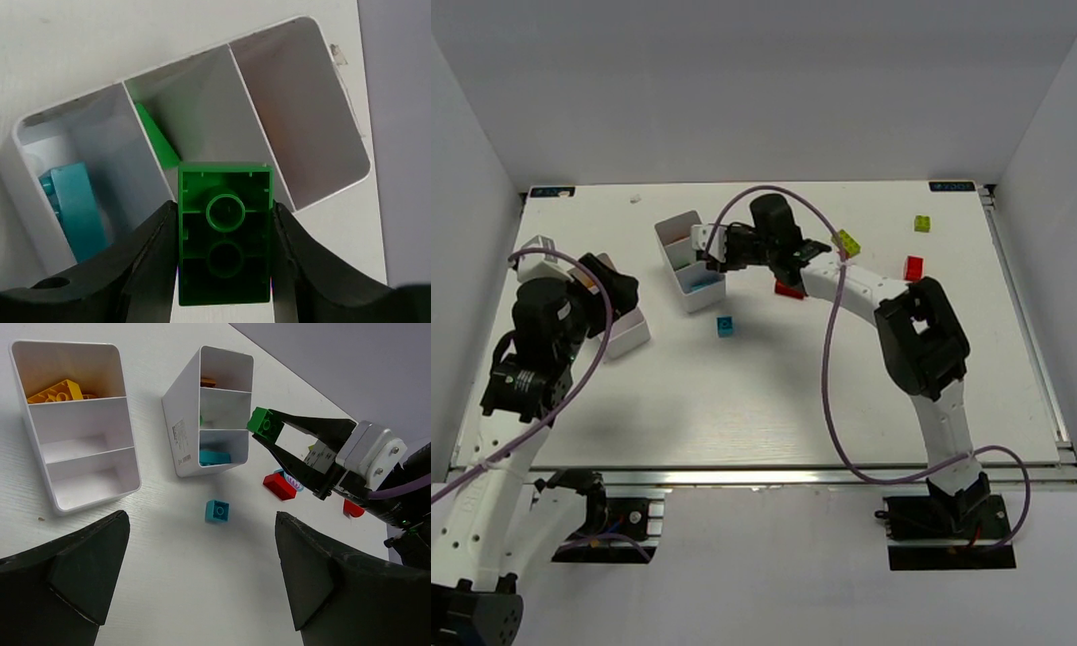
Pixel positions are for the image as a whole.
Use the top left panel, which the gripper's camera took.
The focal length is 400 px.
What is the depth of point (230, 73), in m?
0.20
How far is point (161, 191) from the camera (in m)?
0.19
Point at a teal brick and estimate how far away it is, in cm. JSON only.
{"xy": [74, 207], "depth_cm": 21.3}
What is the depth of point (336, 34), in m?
0.46
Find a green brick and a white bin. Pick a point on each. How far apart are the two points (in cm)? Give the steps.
Green brick: at (225, 234), depth ≈ 13.4 cm
White bin: at (298, 111), depth ≈ 23.9 cm
Gap in the image plane ≈ 6.9 cm
Depth gap = 23.9 − 13.4 = 10.5 cm
Total distance = √(gap in the image plane² + depth gap²) = √(6.9² + 10.5²) = 12.6 cm
